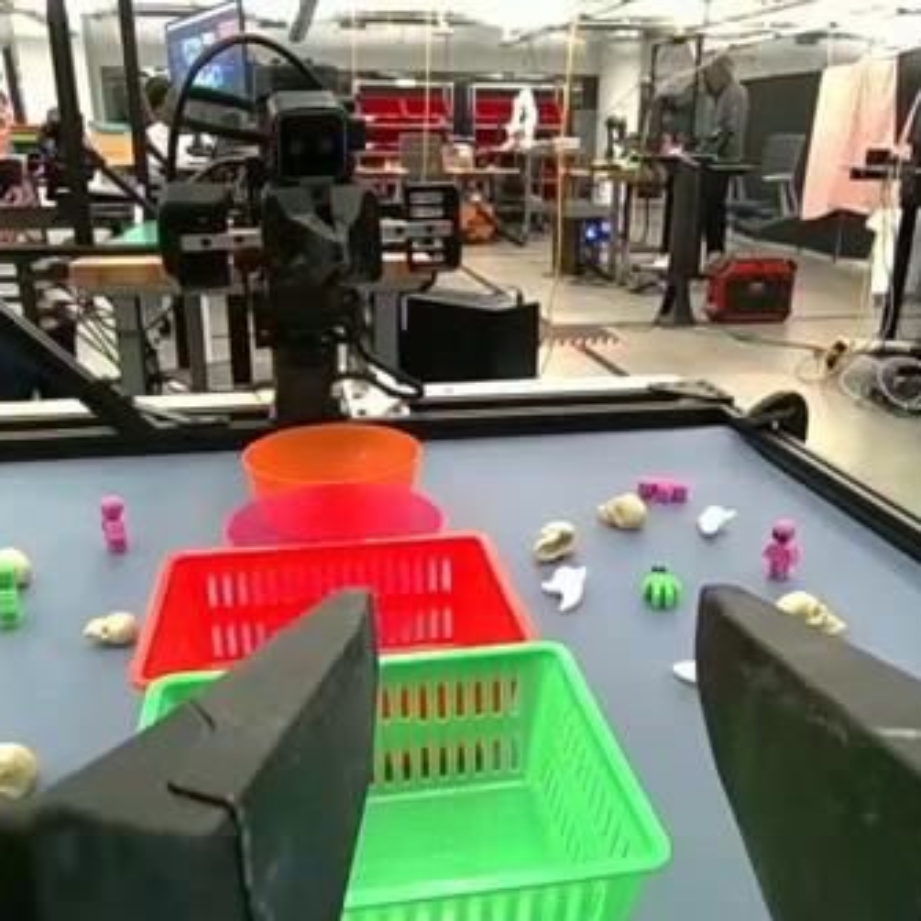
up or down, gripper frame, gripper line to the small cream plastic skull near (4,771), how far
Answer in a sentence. To line the gripper up with the small cream plastic skull near (4,771) in its own frame, it must move 16.0 centimeters down.
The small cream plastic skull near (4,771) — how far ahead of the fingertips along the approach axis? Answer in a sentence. Along the tool axis, the small cream plastic skull near (4,771) sits beyond the tool tip by 18.1 centimeters.
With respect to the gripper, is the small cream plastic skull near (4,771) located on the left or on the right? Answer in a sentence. Relative to the end effector, the small cream plastic skull near (4,771) falls on the left.
